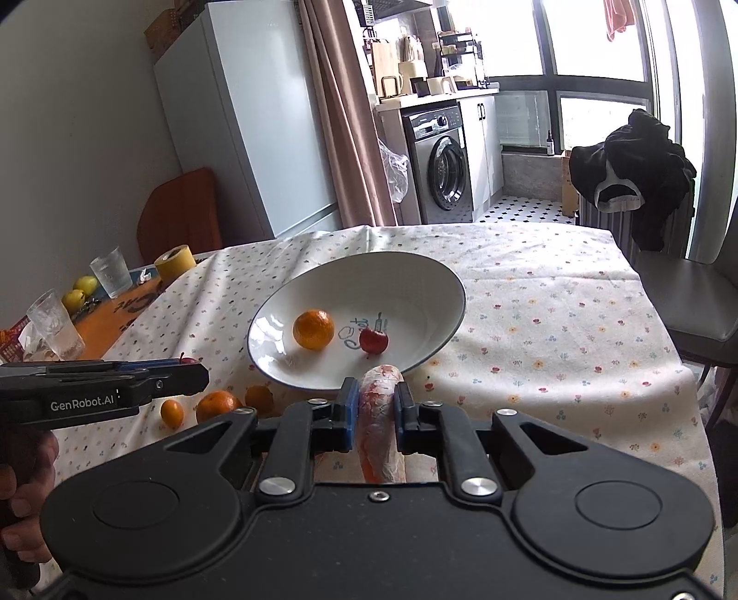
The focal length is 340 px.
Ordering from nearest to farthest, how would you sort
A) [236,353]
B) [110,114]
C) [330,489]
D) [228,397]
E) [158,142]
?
1. [330,489]
2. [228,397]
3. [236,353]
4. [110,114]
5. [158,142]

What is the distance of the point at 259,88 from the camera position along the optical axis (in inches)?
35.71

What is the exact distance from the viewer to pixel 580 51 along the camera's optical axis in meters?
1.643

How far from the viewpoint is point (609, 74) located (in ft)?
5.324

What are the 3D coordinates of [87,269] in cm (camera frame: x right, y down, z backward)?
(-114.1, -13.6, -98.4)

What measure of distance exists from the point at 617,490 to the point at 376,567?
0.046 meters

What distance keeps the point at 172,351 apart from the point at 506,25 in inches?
116.66

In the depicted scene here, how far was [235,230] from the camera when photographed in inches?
46.39

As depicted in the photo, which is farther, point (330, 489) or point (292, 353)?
point (292, 353)

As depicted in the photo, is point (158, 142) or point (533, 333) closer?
point (533, 333)

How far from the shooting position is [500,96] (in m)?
2.284

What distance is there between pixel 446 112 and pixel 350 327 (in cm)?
182.8

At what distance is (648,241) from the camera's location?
862 millimetres

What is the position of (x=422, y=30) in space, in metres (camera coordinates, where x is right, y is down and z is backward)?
(0.362, -2.238, -2.142)

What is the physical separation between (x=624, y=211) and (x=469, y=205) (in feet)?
4.256

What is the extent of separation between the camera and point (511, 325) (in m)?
0.307

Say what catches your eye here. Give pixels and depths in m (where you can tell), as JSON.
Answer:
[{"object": "grey chair", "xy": [693, 299]}, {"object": "white plate", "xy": [415, 286], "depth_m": 0.356}, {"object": "yellow tape roll", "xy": [175, 262], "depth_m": 0.565}, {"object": "long orange-pink wrapped fruit", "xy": [378, 429], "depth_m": 0.114}, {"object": "small red fruit", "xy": [373, 339], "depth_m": 0.296}]

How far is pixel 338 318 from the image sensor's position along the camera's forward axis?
0.363 meters
